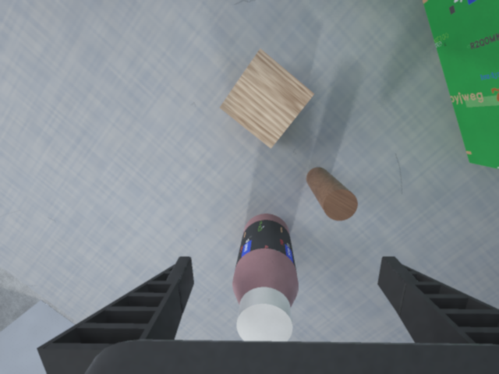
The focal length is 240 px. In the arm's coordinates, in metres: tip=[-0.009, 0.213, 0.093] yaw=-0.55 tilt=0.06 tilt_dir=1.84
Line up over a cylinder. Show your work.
Cylinder: at (331, 195)
Going straight down, the gripper lands at: (278, 211)
Offset right in the picture ~ 0.029 m
Offset up in the picture ~ 0.039 m
Picture right, in the arm's axes = (cos(yaw), sin(yaw)) = (cos(-0.55), sin(-0.55)) = (0.853, -0.523)
Picture up, in the arm's axes = (-sin(yaw), cos(yaw)) = (0.523, 0.853)
Move = offset right * picture right + offset up * picture up = 0.029 * (0.853, -0.523) + 0.039 * (0.523, 0.853) = (0.045, 0.018) m
New position = tip + move = (-0.009, 0.213) + (0.045, 0.018) = (0.036, 0.231) m
Length of the move = sqrt(0.045**2 + 0.018**2) = 0.048 m
Lined up before moving (within 0.02 m)? 0.048 >= 0.02, so no
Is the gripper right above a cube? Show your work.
Cube: at (266, 99)
Going straight down, the gripper lands at: (278, 211)
Offset right in the picture ~ -0.010 m
Offset up in the picture ~ 0.097 m
Picture right, in the arm's axes = (cos(yaw), sin(yaw)) = (cos(-0.55), sin(-0.55)) = (0.853, -0.523)
Picture up, in the arm's axes = (-sin(yaw), cos(yaw)) = (0.523, 0.853)
Move = offset right * picture right + offset up * picture up = -0.010 * (0.853, -0.523) + 0.097 * (0.523, 0.853) = (0.042, 0.088) m
New position = tip + move = (-0.009, 0.213) + (0.042, 0.088) = (0.033, 0.301) m
Length of the move = sqrt(0.042**2 + 0.088**2) = 0.098 m
Lined up (within 0.02 m)? 0.098 >= 0.02, so no
